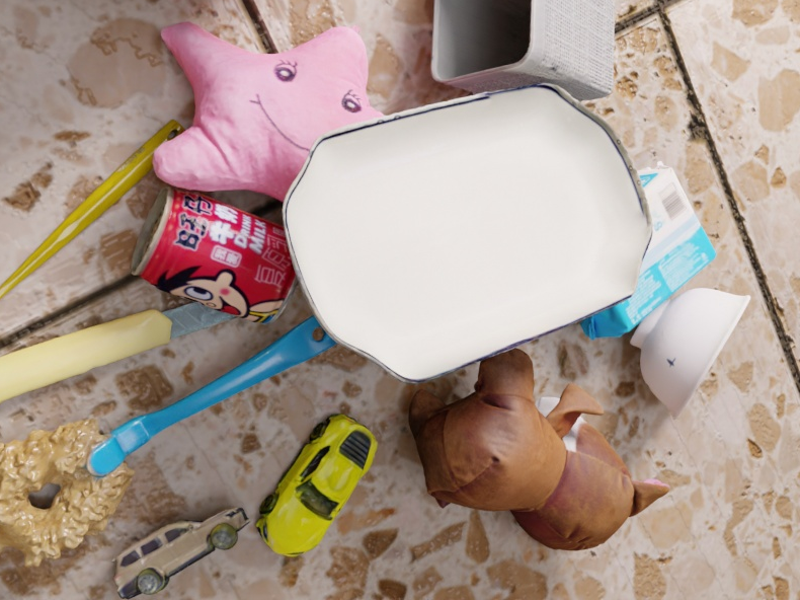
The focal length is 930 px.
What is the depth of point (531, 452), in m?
0.624
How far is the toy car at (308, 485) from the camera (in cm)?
65.3
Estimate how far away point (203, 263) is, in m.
0.566
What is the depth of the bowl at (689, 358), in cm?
76.5
